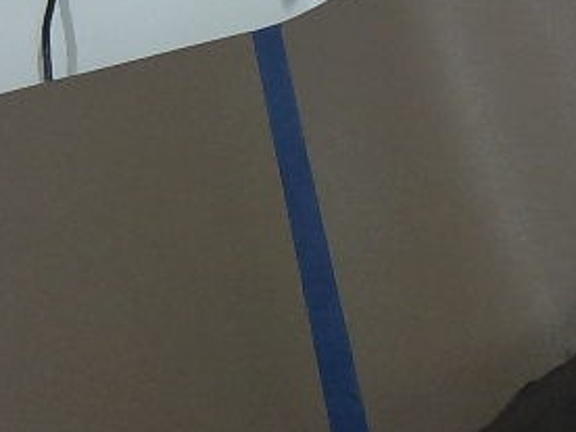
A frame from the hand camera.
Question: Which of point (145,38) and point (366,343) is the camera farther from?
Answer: Point (145,38)

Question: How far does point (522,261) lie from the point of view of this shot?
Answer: 27.7 cm

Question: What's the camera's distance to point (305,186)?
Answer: 30.1 cm

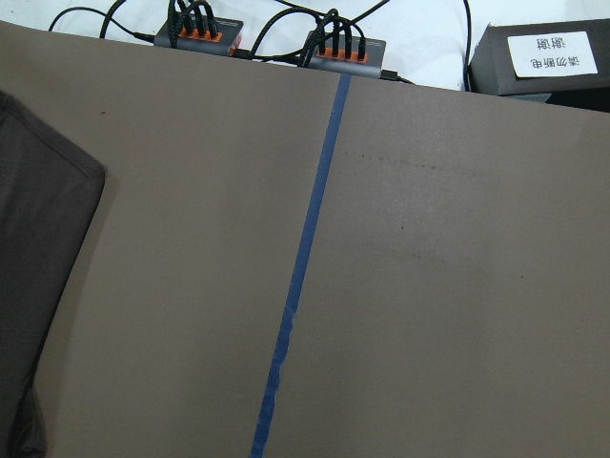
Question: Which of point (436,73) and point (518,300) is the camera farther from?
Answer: Point (436,73)

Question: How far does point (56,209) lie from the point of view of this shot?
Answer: 39.0 cm

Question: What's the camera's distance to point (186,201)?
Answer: 38.6 cm

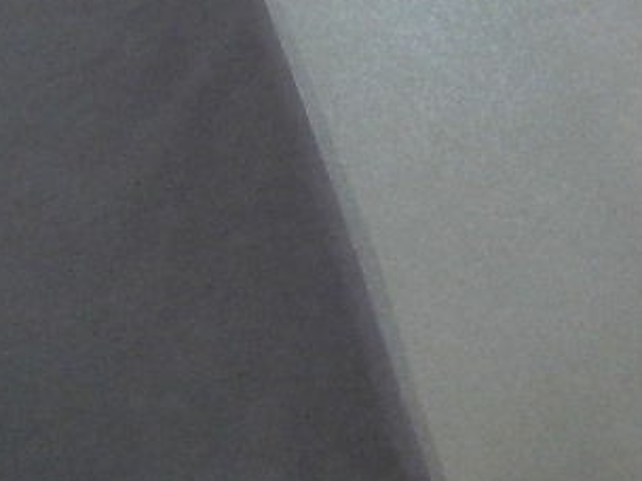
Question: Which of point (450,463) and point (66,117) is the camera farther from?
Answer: Point (66,117)

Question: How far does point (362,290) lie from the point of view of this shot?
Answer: 22.5 cm

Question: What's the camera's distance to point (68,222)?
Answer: 24.2 cm

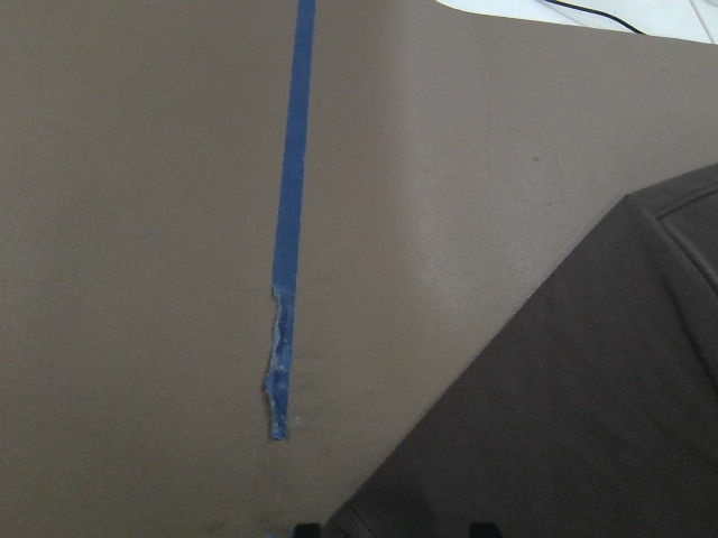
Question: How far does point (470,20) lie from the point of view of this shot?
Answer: 31.3 cm

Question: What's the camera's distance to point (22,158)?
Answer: 22.6 cm

